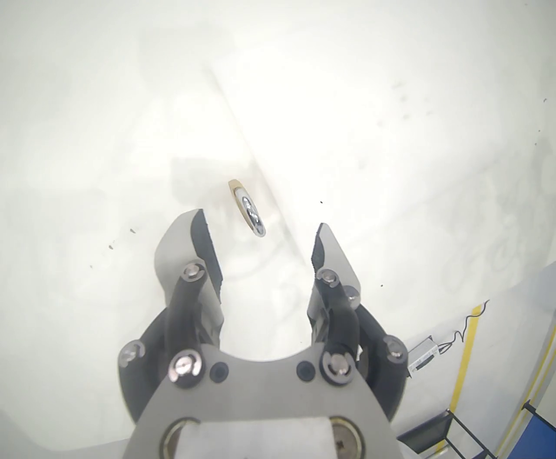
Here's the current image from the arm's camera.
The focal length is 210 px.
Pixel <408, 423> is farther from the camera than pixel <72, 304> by 0.22 metres.
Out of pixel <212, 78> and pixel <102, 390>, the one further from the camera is pixel <102, 390>.
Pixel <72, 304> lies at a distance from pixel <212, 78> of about 0.23 metres.
